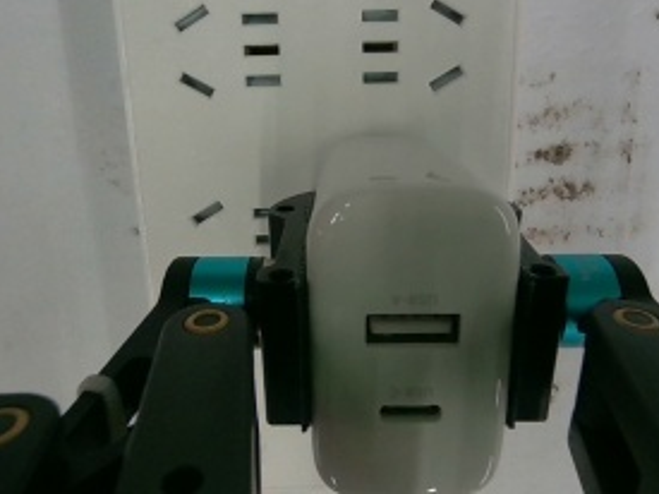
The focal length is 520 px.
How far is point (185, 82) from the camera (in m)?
0.112
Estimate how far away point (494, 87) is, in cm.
11.3
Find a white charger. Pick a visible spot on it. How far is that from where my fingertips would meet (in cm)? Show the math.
Where the fingertips would meet: at (376, 236), depth ≈ 11.2 cm
White charger: at (415, 233), depth ≈ 7.3 cm
Forward = object depth - fingertip depth = 7.3 - 11.2 = -3.9 cm
Right of the fingertips ≈ 0.2 cm
Down from the fingertips ≈ -0.3 cm
Total distance = √(forward² + right² + down²) = √((-3.9)² + 0.2² + (-0.3)²) = 3.9 cm
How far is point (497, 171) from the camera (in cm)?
11.8
